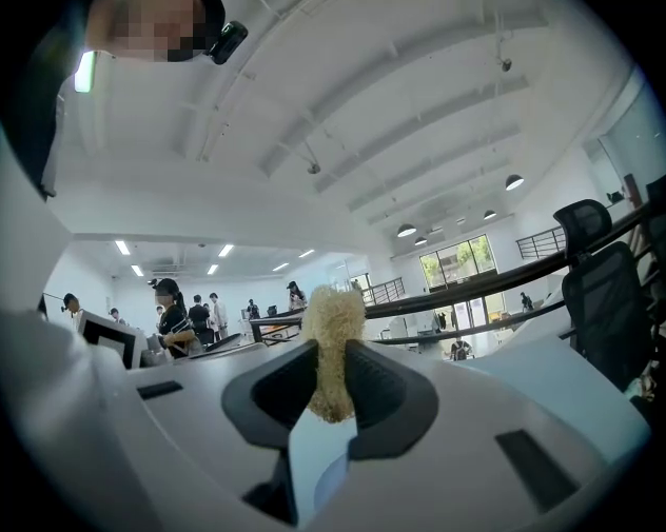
The depth of the point at (332, 317) is 0.1 metres.
The depth gap between the point at (212, 241) and the farther point at (347, 190) is 2.3 metres.
As the crow flies, the point at (221, 241) to the point at (439, 142) is 5.0 metres.
Along the camera's viewing axis, the point at (221, 241) is 2.0 metres out.
Along the camera's viewing axis, the point at (439, 142) is 2.7 metres out.
Taking depth into account, the point at (347, 190) and the point at (332, 317) are 4.6 metres apart.
From where the picture was taken, the point at (446, 232) is about 5.6 metres away.
